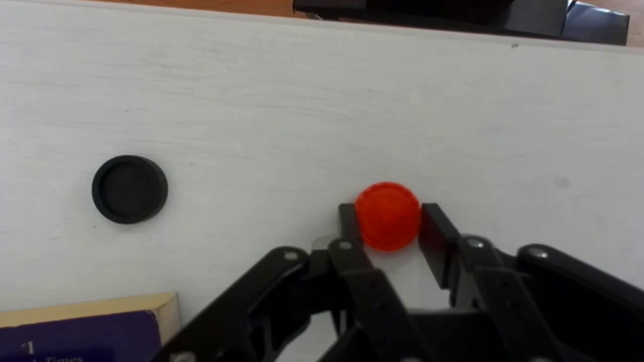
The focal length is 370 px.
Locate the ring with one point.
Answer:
(387, 215)

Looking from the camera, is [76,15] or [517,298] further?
[76,15]

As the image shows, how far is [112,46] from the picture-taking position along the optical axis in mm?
176

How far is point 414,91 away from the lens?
6.96 inches

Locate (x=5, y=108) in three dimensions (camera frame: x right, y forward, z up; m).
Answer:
(-0.150, 0.174, 0.035)

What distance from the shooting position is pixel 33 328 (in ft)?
0.472

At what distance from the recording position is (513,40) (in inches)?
7.02

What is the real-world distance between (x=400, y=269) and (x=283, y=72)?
0.357 feet

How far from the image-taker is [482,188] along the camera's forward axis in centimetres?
17.6

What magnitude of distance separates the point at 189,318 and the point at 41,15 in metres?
0.160

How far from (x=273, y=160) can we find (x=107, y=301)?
9.8cm

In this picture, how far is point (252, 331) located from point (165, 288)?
0.100 m

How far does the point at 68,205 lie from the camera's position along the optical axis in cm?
17.3

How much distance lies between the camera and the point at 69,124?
0.174m

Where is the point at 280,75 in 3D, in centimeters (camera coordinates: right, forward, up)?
(-2.1, 17.6, 5.1)

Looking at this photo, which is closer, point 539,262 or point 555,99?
point 539,262

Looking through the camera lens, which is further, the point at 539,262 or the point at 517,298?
the point at 539,262

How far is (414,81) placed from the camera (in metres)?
0.177
